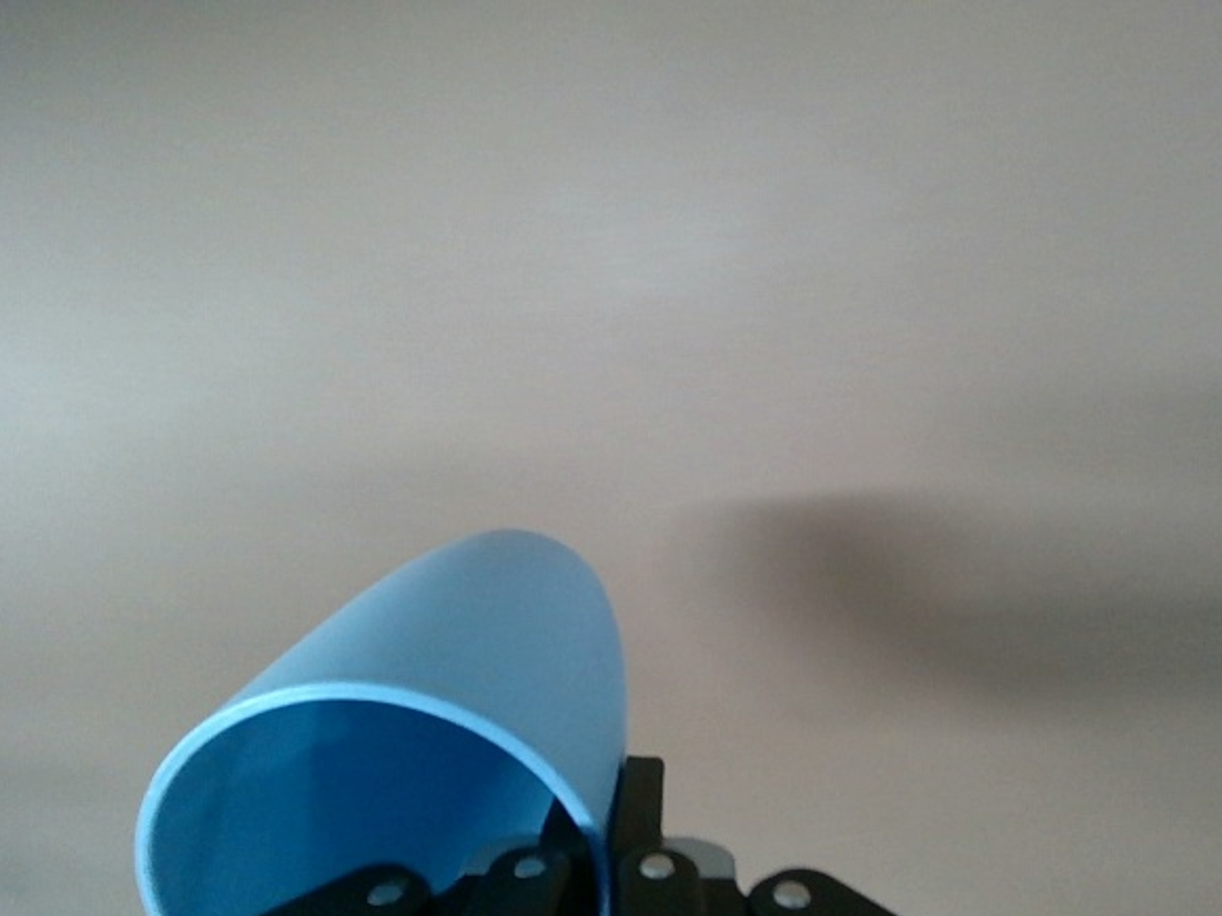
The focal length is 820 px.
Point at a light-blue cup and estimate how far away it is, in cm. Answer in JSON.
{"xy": [416, 737], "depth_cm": 20.3}
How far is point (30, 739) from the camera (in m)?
0.58
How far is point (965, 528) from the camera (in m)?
0.31
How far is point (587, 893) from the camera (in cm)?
13.2
